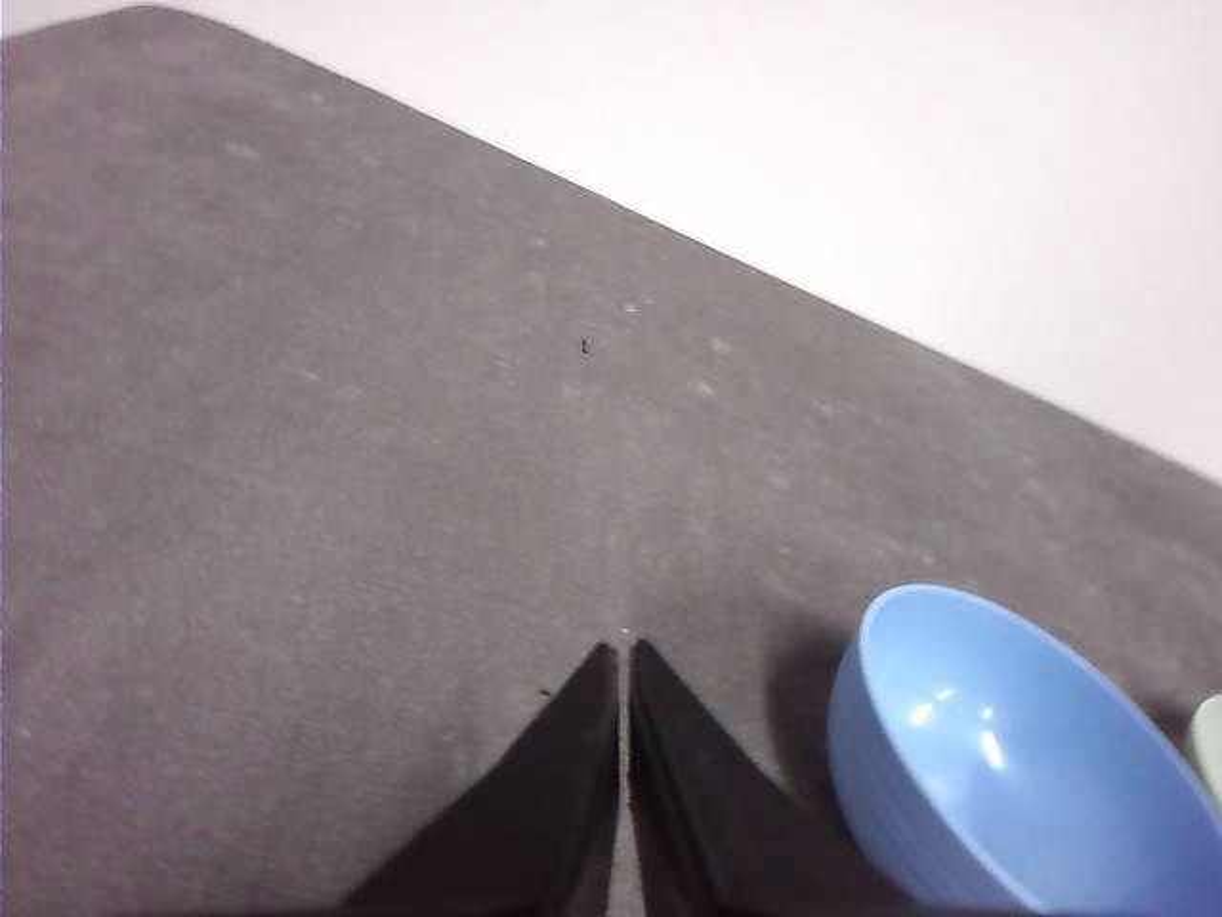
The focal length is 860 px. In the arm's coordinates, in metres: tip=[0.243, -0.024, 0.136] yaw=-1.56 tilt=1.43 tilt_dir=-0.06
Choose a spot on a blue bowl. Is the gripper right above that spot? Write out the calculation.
Blue bowl: pixel (1003, 782)
Going straight down, the gripper lands: below the picture
Gap right in the picture ~ 0.196 m
Gap up in the picture ~ 0.125 m
Picture right, in the arm's axes = (cos(yaw), sin(yaw)) = (cos(-1.56), sin(-1.56)) = (0.011, -1.000)
Picture up, in the arm's axes = (-sin(yaw), cos(yaw)) = (1.000, 0.011)
Move = gap right * picture right + gap up * picture up = 0.196 * (0.011, -1.000) + 0.125 * (1.000, 0.011) = (0.127, -0.195) m
Goal = tip + move = (0.243, -0.024) + (0.127, -0.195) = (0.370, -0.219) m
Distance to move = sqrt(0.127**2 + (-0.195)**2) = 0.233 m
Lined up (within 0.02 m)? 0.233 >= 0.02, so no
